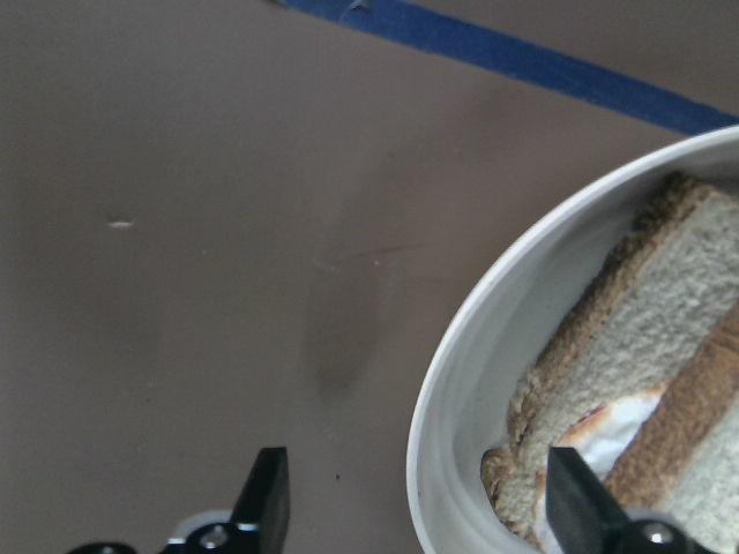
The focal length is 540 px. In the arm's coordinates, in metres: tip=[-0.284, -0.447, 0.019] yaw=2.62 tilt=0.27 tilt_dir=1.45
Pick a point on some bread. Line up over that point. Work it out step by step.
Bread: at (665, 285)
Spot straight below the gripper: (408, 449)
Gap right in the image ≈ 0.074 m
Gap up in the image ≈ 0.052 m
Image right, in the arm's axes = (cos(yaw), sin(yaw)) = (cos(2.62), sin(2.62)) = (-0.867, 0.498)
Image up, in the arm's axes = (-sin(yaw), cos(yaw)) = (-0.498, -0.867)
Move = gap right * image right + gap up * image up = 0.074 * (-0.867, 0.498) + 0.052 * (-0.498, -0.867) = (-0.090, -0.008) m
New position = tip + move = (-0.284, -0.447) + (-0.090, -0.008) = (-0.374, -0.455) m
Distance to move = sqrt((-0.090)^2 + (-0.008)^2) = 0.090 m
Already lined up (within 0.02 m)? 0.090 >= 0.02, so no
